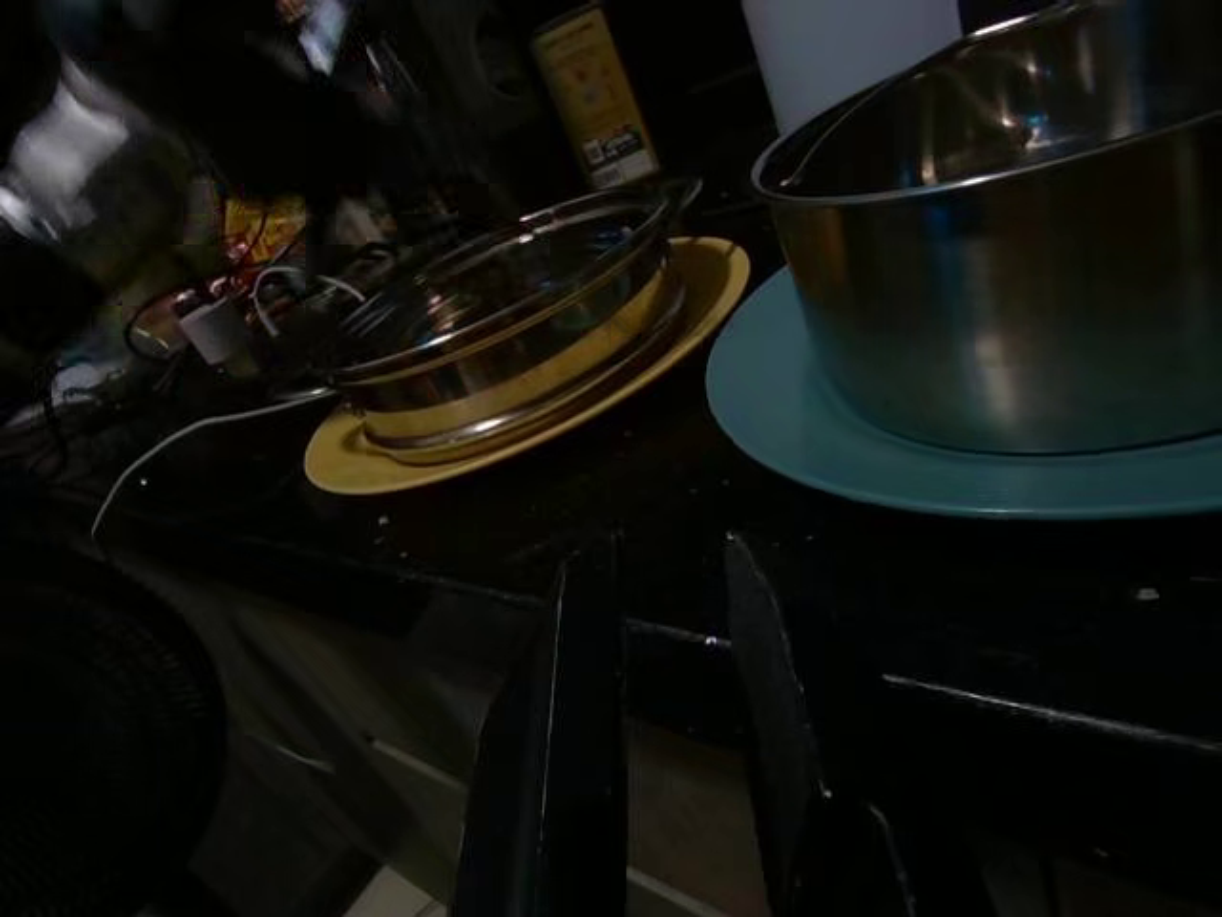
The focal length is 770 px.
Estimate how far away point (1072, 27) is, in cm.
22.6
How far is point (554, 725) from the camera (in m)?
0.068
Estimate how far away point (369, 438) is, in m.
0.318
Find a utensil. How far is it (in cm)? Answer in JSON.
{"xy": [516, 329], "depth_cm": 27.0}
